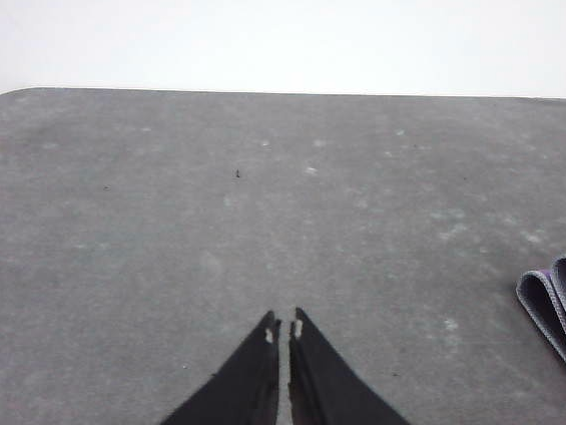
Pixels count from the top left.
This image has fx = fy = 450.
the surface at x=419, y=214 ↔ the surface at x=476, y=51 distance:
39.4 centimetres
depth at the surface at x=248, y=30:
66.0 centimetres
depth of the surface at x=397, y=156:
52.0 centimetres
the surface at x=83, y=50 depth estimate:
66.9 centimetres
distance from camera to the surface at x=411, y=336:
28.5 centimetres
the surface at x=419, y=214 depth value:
41.3 centimetres
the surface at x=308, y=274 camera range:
33.3 centimetres
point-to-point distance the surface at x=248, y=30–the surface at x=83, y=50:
24.2 centimetres
